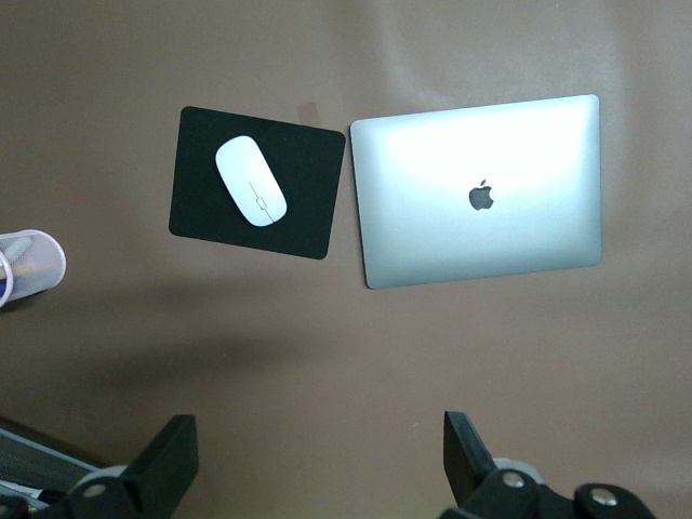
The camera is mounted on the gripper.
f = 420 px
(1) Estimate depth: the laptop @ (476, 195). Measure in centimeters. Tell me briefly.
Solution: I'd say 52.2 cm.
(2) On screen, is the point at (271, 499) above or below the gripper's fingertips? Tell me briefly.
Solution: The point at (271, 499) appears below the gripper's fingertips in the picture.
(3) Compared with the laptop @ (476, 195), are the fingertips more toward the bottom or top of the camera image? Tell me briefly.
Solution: The fingertips are nearer the bottom of the camera image than the laptop @ (476, 195).
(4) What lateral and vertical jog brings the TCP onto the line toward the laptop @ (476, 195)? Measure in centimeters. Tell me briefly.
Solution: Slide 16.8 cm right and 11.6 cm up.
